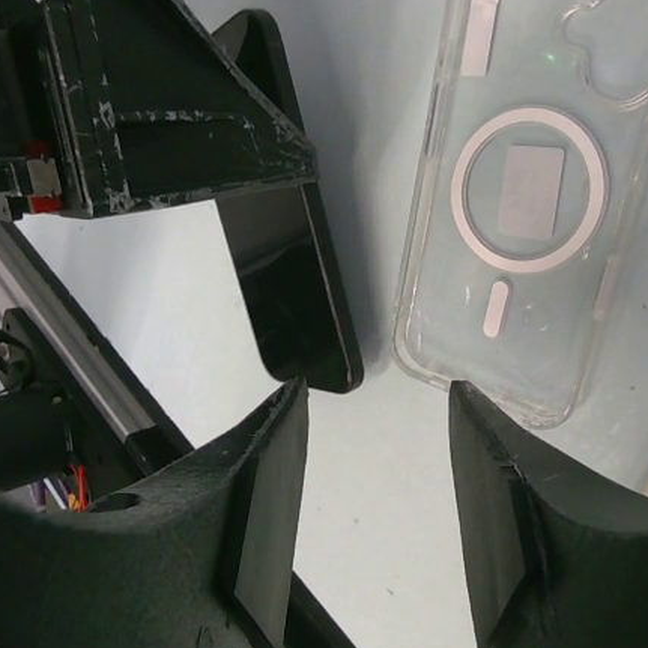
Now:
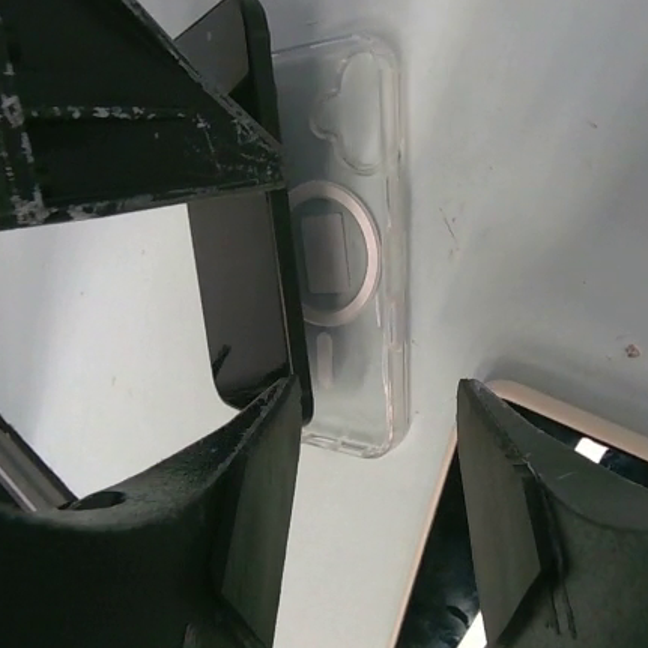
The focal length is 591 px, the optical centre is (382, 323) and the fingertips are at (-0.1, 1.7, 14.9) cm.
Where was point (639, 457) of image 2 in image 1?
out of view
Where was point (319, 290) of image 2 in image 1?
[511, 233]
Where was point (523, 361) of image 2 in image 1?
out of view
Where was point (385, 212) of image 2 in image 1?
[628, 155]
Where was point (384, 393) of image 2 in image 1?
[569, 358]
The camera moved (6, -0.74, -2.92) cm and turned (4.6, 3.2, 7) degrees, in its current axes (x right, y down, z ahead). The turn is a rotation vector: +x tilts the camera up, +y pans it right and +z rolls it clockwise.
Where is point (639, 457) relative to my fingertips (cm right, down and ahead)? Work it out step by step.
Same point in image 1: out of view, so can't triangulate
Depth ≈ 16.6 cm
Right of the camera = (x - centre x) · depth / focal length = (639 - 382) · 16.6 / 591 = 7.2 cm
Down from the camera = (y - centre y) · depth / focal length = (457 - 323) · 16.6 / 591 = 3.8 cm
Offset = (right, down, depth) - fingertips = (7.2, 3.8, 16.6) - (-0.1, 1.7, 14.9) = (7.3, 2.1, 1.7) cm
Is that point where the fingertips would close? no
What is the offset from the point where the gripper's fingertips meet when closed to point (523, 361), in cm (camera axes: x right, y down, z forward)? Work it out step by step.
Same point in image 1: out of view, so can't triangulate
Depth ≈ 19.2 cm
Right of the camera = (x - centre x) · depth / focal length = (523 - 382) · 19.2 / 591 = 4.6 cm
Down from the camera = (y - centre y) · depth / focal length = (361 - 323) · 19.2 / 591 = 1.2 cm
Offset = (right, down, depth) - fingertips = (4.6, 1.2, 19.2) - (-0.1, 1.7, 14.9) = (4.7, -0.5, 4.3) cm
Is that point where the fingertips would close? no
